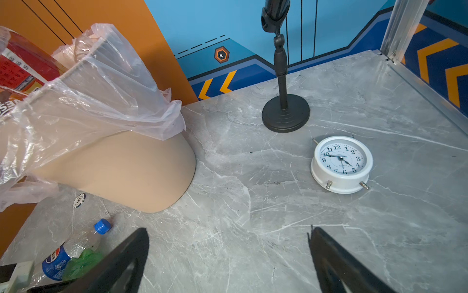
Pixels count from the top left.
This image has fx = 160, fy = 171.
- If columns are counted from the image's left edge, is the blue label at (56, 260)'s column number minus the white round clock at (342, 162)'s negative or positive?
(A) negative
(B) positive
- A
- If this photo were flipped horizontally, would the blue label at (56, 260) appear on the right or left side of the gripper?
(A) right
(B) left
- A
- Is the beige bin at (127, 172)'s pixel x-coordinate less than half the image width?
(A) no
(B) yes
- B
